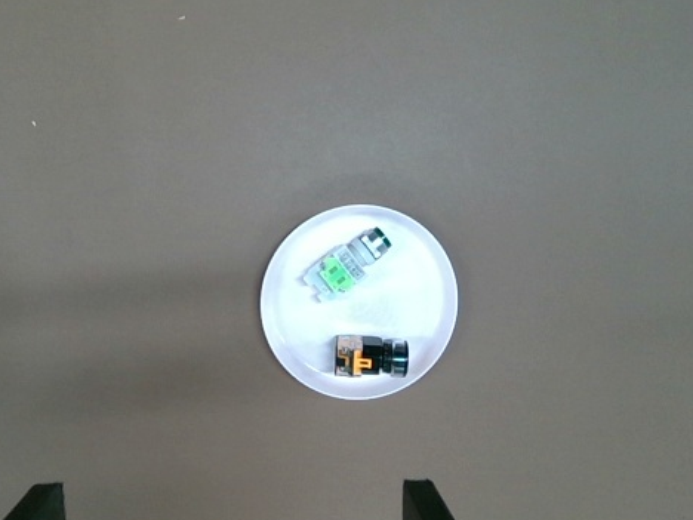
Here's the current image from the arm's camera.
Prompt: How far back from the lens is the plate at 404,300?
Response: 546 mm

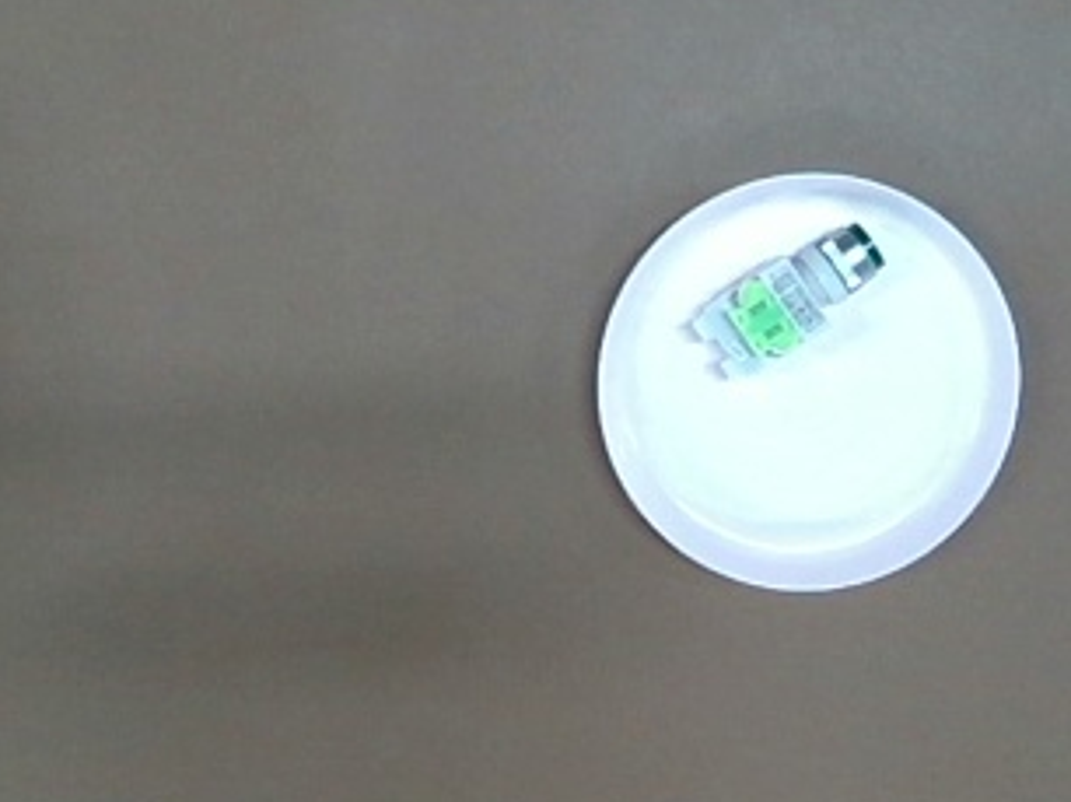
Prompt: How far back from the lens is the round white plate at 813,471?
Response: 611 mm

